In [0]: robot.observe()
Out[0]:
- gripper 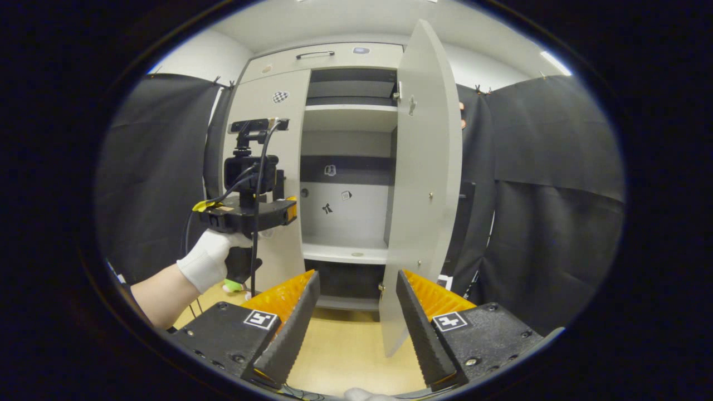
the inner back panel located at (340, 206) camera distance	77cm
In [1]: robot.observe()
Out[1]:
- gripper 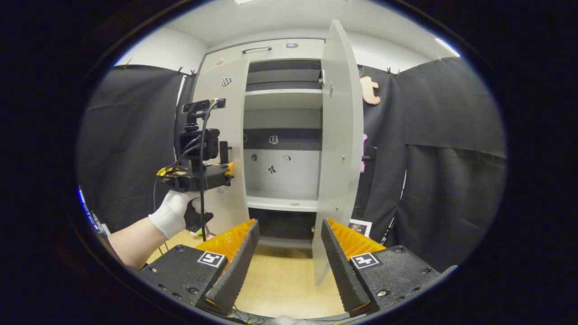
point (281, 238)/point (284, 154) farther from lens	Point (284, 154)
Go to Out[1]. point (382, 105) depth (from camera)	82cm
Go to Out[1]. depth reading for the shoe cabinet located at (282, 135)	76cm
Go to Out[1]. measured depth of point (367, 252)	7cm
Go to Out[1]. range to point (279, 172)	81cm
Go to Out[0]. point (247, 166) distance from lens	20cm
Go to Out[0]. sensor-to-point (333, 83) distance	48cm
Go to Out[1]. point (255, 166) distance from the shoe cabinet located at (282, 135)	25cm
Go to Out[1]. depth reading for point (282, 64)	42cm
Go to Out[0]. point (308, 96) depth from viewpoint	60cm
